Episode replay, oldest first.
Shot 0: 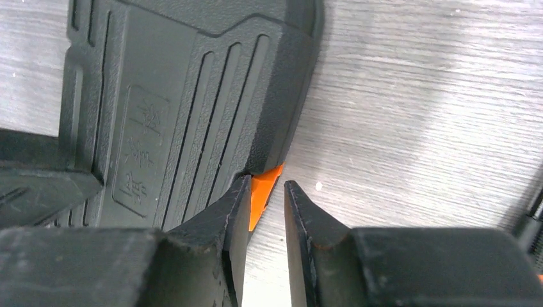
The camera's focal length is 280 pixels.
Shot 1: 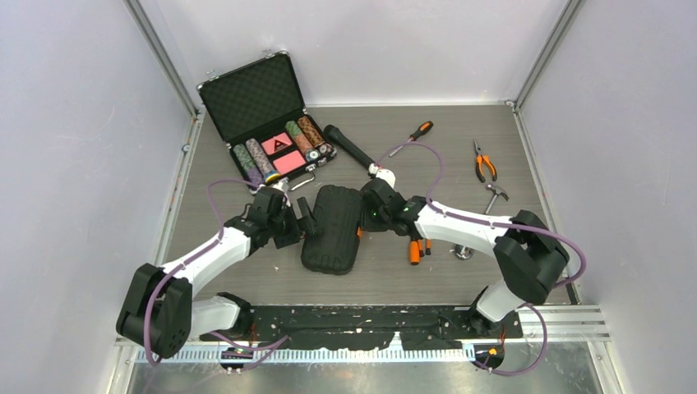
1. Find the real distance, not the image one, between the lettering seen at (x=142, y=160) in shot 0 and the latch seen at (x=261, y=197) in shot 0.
Around 0.074 m, point to point.
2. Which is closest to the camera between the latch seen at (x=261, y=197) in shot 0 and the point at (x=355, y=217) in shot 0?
Looks like the latch seen at (x=261, y=197) in shot 0.
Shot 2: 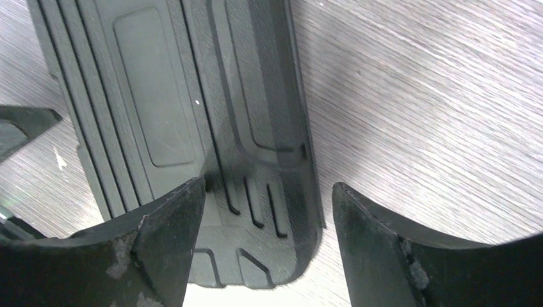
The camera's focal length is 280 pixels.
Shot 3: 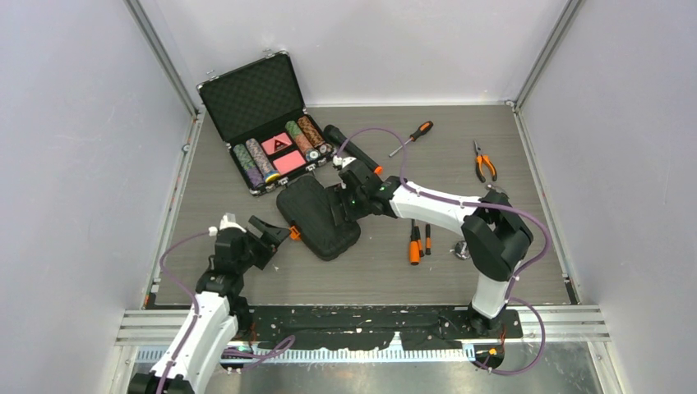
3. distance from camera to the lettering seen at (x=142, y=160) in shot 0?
Maybe 0.162 m.
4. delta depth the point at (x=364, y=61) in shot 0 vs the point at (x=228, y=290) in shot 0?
That's about 0.089 m.
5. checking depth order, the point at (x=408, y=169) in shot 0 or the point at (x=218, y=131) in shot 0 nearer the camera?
It looks like the point at (x=218, y=131) in shot 0 is nearer.
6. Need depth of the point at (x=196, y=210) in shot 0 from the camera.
It's roughly 0.159 m from the lens.
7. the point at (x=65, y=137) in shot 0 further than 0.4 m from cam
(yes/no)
no
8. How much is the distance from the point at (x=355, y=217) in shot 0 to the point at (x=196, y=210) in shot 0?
Roughly 0.111 m in a straight line.
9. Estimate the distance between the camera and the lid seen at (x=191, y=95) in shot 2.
It's 0.140 m away.
